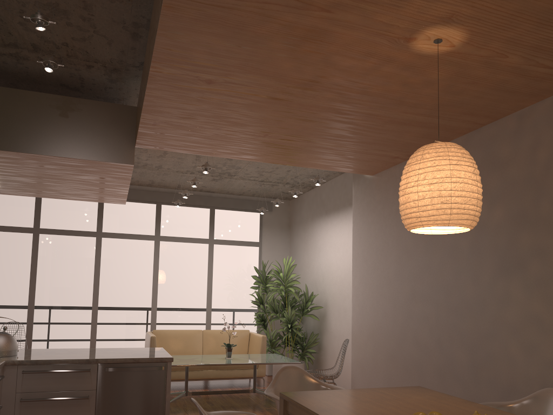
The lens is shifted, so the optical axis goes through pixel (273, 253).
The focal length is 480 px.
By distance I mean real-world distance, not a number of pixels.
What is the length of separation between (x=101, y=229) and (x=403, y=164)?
228 inches

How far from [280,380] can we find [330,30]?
244 centimetres

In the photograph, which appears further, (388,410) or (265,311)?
(265,311)

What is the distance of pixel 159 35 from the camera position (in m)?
2.59

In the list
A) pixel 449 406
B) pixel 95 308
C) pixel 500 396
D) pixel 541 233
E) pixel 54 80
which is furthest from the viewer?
pixel 95 308

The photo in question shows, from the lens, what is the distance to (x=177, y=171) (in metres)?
7.72

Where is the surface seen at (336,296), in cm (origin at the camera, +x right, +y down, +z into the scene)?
(101, 69, 766)

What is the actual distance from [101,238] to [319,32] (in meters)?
6.95

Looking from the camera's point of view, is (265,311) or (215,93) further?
(265,311)

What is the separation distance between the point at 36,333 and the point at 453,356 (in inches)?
272

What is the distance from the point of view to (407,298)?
4.64 m

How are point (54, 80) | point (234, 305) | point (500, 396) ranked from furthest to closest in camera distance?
point (234, 305) → point (54, 80) → point (500, 396)

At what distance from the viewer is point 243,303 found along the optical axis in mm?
9329

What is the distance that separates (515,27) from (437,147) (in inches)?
29.4

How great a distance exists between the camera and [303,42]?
2.62 m

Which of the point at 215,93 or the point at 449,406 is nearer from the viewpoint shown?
the point at 449,406

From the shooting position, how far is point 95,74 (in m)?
4.38

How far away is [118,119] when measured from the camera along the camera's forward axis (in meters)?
4.52

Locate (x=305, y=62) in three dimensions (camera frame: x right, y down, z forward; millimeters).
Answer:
(197, -1139, 2838)

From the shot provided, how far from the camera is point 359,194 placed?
18.5 ft

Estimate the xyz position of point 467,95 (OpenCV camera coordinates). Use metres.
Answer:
(1.32, -1.08, 3.24)

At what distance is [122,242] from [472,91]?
690 centimetres

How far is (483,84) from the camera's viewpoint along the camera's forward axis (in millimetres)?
3063
